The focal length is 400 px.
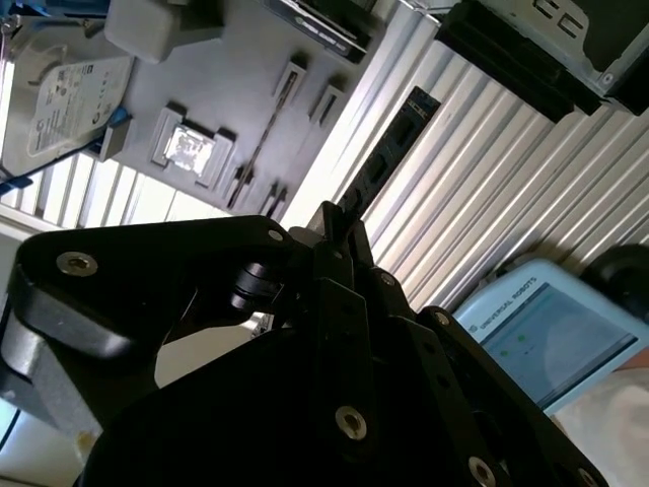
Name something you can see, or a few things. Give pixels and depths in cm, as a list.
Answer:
- ram (390, 152): 12.7 cm
- teach pendant (548, 336): 45.4 cm

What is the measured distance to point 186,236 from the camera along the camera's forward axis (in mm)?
92

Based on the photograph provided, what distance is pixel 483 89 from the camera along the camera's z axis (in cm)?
35.0

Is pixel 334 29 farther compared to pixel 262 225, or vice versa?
pixel 334 29

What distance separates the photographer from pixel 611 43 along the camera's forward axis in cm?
18.1

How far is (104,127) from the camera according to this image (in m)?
0.332

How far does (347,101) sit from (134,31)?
7.56 inches

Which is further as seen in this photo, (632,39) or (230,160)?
(230,160)

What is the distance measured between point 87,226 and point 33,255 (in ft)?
1.363

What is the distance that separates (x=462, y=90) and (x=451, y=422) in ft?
1.120

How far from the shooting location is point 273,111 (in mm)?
350

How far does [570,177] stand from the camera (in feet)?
1.286

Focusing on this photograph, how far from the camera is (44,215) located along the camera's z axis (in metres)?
0.407

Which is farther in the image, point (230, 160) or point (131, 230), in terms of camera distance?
point (230, 160)

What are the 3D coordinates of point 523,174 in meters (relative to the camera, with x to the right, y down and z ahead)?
(0.196, -0.067, 0.391)

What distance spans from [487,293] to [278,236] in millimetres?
365

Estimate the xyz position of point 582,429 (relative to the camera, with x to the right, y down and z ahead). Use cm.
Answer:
(34.2, 24.7, 52.4)

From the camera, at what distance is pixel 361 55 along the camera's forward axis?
0.882 feet
